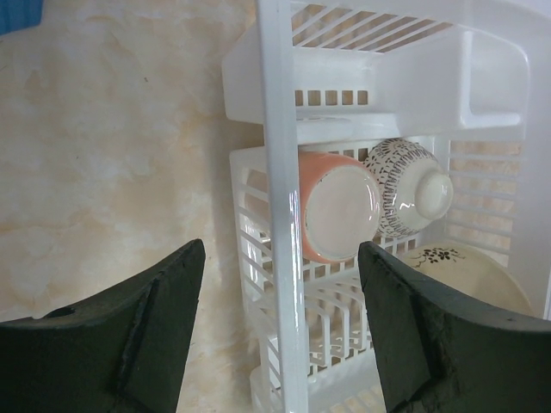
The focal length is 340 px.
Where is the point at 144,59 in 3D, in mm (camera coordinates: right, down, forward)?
(-104, -113, 256)

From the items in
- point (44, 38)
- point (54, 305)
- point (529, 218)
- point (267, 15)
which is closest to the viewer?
point (267, 15)

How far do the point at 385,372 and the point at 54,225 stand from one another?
248 mm

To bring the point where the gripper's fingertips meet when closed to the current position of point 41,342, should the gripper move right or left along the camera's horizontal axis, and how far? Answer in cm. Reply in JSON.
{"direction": "left", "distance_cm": 3.7}

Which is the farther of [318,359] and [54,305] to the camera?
[318,359]

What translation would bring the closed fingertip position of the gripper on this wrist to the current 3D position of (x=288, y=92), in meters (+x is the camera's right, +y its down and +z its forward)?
(0.003, -0.073, 0.010)

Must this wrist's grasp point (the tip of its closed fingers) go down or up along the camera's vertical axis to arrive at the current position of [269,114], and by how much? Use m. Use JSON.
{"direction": "up", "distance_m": 0.063}

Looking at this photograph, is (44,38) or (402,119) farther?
(402,119)

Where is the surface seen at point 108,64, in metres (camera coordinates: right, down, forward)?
(-0.127, -0.105, 0.245)

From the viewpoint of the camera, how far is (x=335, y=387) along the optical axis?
400 mm

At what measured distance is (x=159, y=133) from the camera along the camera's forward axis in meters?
0.27

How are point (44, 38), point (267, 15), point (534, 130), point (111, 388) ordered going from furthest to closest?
point (534, 130) > point (44, 38) > point (267, 15) > point (111, 388)

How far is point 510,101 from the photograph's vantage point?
28.3cm

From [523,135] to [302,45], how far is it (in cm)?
20.8

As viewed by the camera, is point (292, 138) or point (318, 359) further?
point (318, 359)

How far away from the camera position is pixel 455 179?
1.208 feet

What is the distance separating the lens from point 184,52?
0.27 meters

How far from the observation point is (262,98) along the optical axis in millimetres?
158

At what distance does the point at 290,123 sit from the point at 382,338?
0.336 ft

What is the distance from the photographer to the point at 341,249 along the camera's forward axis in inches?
9.84

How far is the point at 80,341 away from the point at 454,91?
0.31m

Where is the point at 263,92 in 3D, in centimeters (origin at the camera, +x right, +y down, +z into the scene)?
(-0.7, -5.3, 15.6)

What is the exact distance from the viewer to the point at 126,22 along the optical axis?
0.25 metres

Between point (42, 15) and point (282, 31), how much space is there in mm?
182

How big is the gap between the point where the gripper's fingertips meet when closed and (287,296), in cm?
4.1

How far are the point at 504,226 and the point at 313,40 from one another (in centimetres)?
27.0

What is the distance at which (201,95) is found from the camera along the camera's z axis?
28.0 cm
